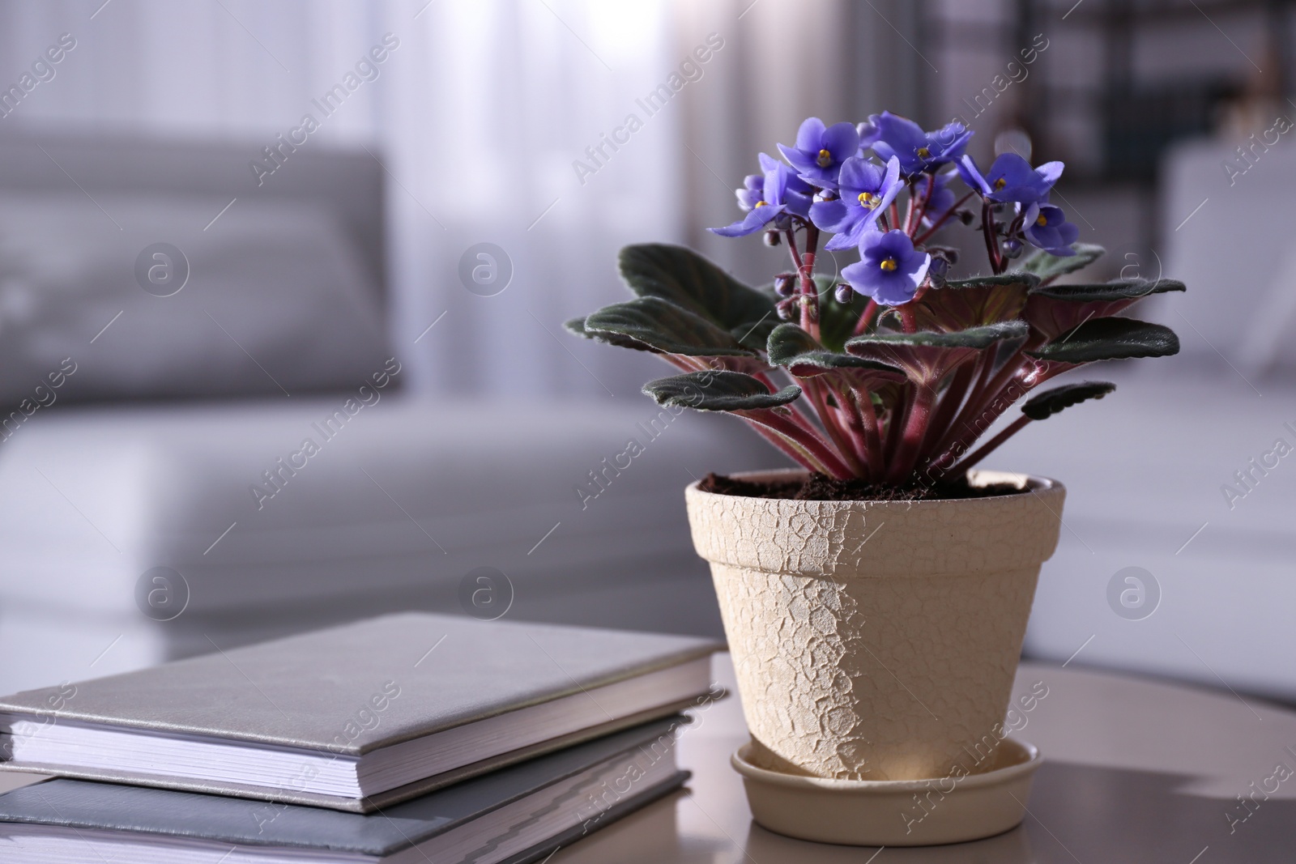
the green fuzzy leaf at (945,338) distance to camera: 55.4cm
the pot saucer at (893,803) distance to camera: 61.7cm
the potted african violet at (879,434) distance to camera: 64.9cm
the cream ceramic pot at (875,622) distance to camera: 61.3cm
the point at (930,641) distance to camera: 61.4cm
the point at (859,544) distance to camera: 60.6cm
